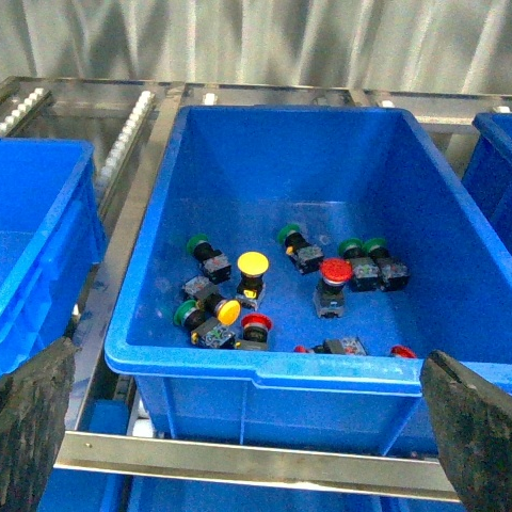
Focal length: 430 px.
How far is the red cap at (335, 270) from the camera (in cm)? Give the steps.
True size ≈ 3.9 cm
Edges: (320, 270), (351, 270)
Apparent size = 351 − 320 = 31 px
Depth = focal length × true size ÷ apparent size = 430 × 3.9 ÷ 31 = 54.1 cm
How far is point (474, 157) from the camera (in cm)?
65.9
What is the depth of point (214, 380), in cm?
36.3
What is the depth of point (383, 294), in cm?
58.4
